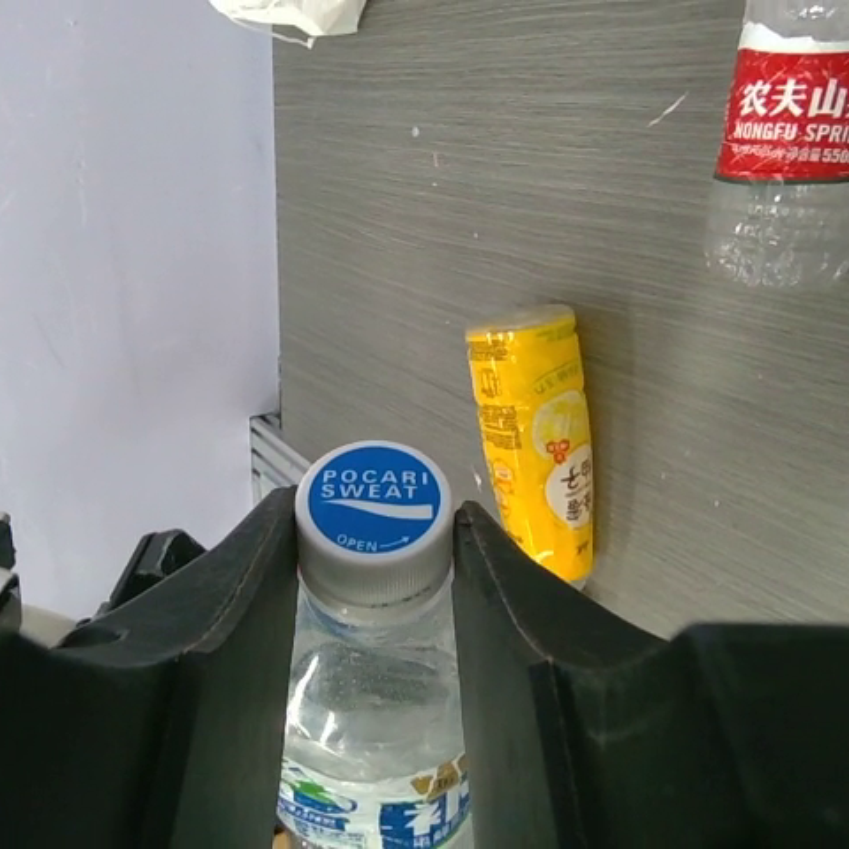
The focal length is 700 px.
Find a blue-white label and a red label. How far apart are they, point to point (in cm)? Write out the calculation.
Blue-white label: at (377, 496), depth ≈ 13.6 cm
Red label: at (809, 115), depth ≈ 25.7 cm
Gap in the image plane ≈ 20.6 cm
Depth gap = 25.7 − 13.6 = 12.1 cm
Total distance = √(gap in the image plane² + depth gap²) = √(20.6² + 12.1²) = 23.9 cm
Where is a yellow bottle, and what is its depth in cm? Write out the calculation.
Position in the image: (526, 370)
Edge pixels: (485, 455), (589, 441)
Apparent size = √((589 − 485)² + (455 − 441)²) = 105 px
Actual size ≈ 6.4 cm
Depth = focal length × actual size ÷ apparent size = 700 × 6.4 ÷ 105 = 42.7 cm
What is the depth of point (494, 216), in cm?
47.4
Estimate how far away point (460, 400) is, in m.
0.546
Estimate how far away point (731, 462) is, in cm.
37.7
